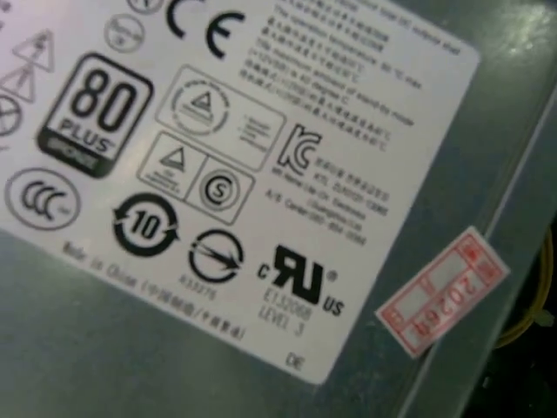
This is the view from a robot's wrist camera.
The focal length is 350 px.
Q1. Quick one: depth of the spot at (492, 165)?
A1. roughly 0.040m

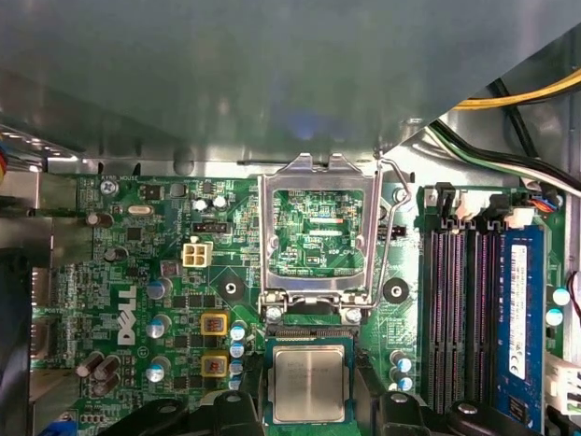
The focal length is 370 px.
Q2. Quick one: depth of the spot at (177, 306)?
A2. roughly 0.165m

